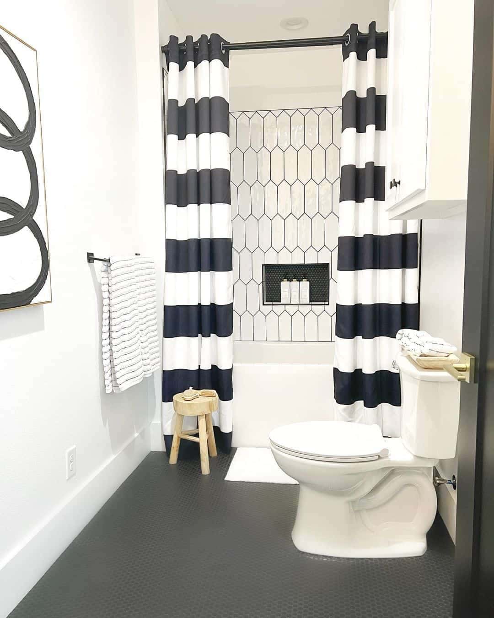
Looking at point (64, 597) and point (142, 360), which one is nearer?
point (64, 597)

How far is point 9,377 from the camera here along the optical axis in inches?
64.5

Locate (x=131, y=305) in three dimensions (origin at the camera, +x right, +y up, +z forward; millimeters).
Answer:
(-570, 17, 2406)

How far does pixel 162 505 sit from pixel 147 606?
684mm

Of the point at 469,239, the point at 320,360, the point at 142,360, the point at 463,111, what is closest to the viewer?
the point at 469,239

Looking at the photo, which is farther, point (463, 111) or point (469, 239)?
point (463, 111)

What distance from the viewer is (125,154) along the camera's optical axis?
2637mm

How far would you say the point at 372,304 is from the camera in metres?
2.71

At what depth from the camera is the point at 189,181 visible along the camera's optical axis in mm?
2783

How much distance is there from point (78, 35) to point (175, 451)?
6.97ft

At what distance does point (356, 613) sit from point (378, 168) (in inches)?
82.4

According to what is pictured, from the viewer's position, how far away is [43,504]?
6.09 ft

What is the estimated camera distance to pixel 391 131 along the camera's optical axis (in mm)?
2164

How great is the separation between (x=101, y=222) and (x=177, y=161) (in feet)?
2.29

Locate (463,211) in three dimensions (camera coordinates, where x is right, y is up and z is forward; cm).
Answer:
(86, 39, 195)

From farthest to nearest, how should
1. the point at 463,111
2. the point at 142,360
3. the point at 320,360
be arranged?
1. the point at 320,360
2. the point at 142,360
3. the point at 463,111

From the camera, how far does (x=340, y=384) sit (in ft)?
9.07

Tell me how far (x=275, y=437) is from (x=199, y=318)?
106 cm

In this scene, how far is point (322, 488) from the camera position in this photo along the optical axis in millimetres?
1930

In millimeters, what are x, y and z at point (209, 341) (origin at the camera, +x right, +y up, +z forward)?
(-220, -188, 2855)

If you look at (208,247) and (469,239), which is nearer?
(469,239)

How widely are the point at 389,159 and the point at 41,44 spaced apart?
1.50m

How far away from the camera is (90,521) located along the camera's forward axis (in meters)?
2.20
